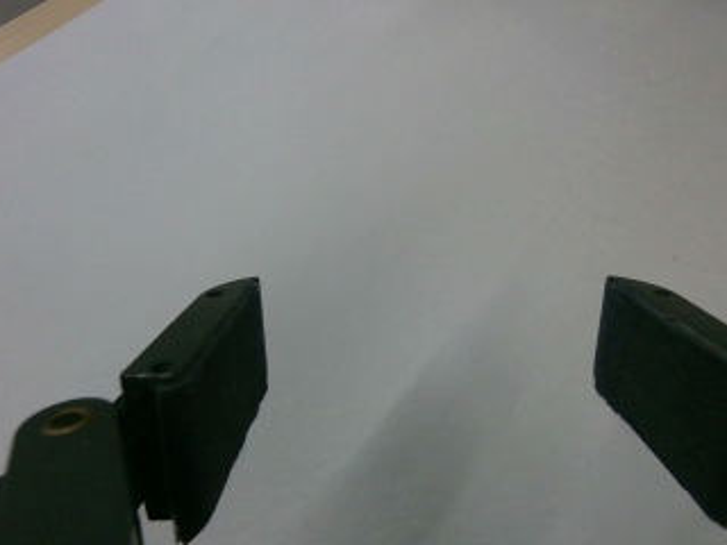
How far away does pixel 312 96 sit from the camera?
0.241 metres

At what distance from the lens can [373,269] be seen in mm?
180

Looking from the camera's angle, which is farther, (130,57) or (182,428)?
(130,57)

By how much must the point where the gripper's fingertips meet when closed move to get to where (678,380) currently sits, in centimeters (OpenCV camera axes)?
(3.4, 1.0, -3.8)

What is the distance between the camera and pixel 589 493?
12.8 cm

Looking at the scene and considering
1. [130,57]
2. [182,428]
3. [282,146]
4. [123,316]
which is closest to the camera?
[182,428]

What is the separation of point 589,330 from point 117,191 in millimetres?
204

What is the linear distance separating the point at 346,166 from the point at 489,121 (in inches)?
2.57

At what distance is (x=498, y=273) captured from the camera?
17.0 centimetres

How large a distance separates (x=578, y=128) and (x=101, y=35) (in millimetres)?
281

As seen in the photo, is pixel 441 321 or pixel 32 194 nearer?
pixel 441 321

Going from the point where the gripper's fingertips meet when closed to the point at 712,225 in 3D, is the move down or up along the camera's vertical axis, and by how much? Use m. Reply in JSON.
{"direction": "up", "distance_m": 0.024}

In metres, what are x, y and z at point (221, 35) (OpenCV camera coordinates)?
(-0.080, -0.135, 0.285)

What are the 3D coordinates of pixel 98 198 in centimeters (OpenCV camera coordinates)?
(-11.7, -3.3, 22.6)

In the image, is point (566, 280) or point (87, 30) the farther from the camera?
point (87, 30)

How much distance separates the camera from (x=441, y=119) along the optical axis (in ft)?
0.714

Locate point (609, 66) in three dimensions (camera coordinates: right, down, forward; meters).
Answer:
(0.113, -0.094, 0.218)

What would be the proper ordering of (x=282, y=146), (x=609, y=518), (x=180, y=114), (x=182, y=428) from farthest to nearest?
(x=180, y=114) > (x=282, y=146) > (x=609, y=518) > (x=182, y=428)

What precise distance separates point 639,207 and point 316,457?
0.465 ft

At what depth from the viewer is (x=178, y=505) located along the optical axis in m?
0.069

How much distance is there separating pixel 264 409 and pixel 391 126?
133 mm

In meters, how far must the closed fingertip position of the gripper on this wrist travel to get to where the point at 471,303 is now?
0.057

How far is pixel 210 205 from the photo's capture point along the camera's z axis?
0.212 m

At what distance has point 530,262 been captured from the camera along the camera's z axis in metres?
0.170

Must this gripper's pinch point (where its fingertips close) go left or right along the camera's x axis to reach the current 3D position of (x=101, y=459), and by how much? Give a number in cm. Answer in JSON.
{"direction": "left", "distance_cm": 4.6}

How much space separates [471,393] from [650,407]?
7.0cm

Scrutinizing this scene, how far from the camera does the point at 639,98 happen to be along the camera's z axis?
20.5 cm
